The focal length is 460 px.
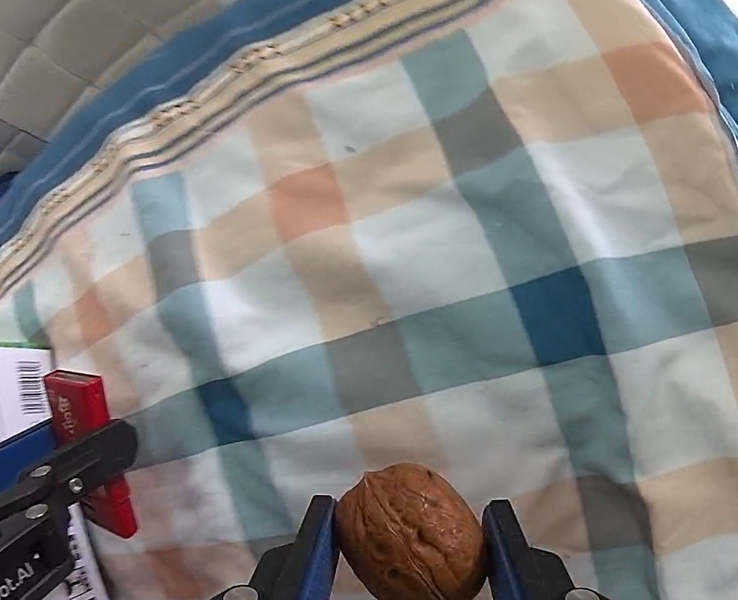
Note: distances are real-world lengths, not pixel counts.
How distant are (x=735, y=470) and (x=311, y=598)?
0.448ft

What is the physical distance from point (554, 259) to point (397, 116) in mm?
82

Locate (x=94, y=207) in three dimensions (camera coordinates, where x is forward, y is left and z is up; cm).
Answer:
(22.6, 15.3, 5.9)

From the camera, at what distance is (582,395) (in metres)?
0.138

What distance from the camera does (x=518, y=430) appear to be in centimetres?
14.6

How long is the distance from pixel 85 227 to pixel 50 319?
0.063 metres

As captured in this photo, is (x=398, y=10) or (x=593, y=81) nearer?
(x=593, y=81)

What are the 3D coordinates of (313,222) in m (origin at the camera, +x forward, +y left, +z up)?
(0.182, 0.022, 0.031)

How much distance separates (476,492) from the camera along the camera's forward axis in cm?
14.9

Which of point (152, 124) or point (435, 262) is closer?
point (435, 262)

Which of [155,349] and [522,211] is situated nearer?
[522,211]

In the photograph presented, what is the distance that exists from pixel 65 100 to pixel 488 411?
75.0cm

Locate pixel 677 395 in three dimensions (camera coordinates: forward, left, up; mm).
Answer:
(122, -98, -26)

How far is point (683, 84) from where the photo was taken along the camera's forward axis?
0.122 metres

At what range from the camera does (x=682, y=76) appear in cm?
12.2

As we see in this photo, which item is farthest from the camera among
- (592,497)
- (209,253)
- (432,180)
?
(209,253)

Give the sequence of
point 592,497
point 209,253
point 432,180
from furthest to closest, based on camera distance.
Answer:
point 209,253 > point 432,180 > point 592,497

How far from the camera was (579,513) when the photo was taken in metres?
0.134

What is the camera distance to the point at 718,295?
11.9 cm

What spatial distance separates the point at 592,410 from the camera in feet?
0.446

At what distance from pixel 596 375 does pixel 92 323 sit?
242 mm

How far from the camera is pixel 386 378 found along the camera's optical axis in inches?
6.50

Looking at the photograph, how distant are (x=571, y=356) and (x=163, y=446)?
0.603 feet
